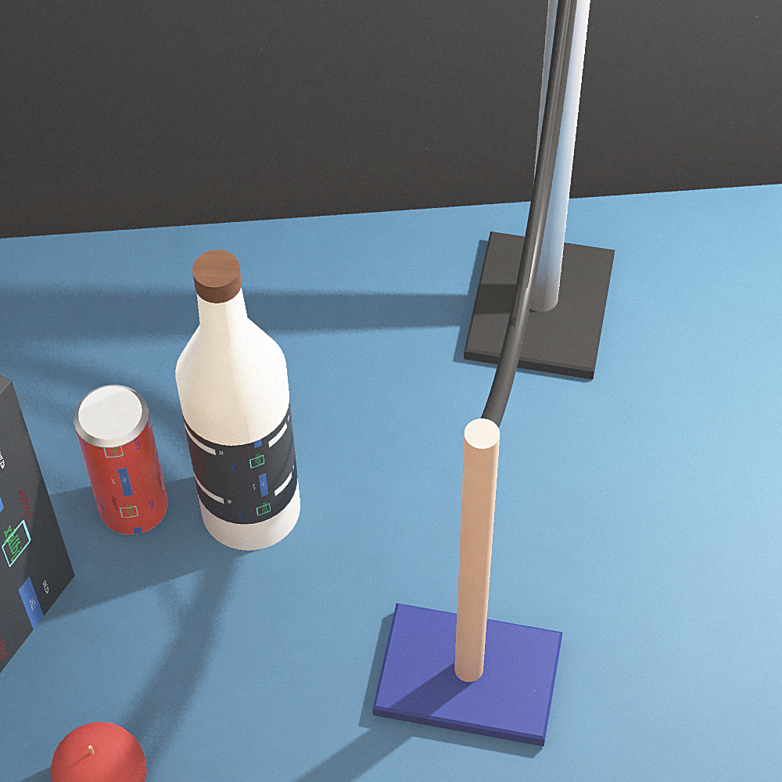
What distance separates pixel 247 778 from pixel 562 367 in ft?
1.362

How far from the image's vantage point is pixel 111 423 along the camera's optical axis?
1311 mm

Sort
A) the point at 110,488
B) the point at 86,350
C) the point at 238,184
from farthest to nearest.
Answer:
the point at 238,184, the point at 86,350, the point at 110,488

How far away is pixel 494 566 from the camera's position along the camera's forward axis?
1.396 m

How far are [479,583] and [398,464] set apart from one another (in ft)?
0.846

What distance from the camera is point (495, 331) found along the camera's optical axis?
149.7 centimetres

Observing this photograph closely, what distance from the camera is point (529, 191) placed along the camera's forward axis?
5.462ft

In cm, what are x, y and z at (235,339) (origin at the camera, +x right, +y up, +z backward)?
(-10.2, 3.4, -121.8)

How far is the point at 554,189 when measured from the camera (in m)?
1.380

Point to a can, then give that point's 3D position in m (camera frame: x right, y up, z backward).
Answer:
(121, 458), at (-0.192, -0.048, -1.319)

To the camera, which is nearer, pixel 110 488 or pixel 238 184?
pixel 110 488

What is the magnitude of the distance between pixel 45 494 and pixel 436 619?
29.7 cm

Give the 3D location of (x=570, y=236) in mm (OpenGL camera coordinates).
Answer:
(152, 131, -1570)

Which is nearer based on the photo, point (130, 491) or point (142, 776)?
point (142, 776)

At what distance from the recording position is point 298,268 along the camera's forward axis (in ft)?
5.098

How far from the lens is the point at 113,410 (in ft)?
4.320

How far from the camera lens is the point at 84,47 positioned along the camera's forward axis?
1471 millimetres

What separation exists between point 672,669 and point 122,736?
39.8 cm
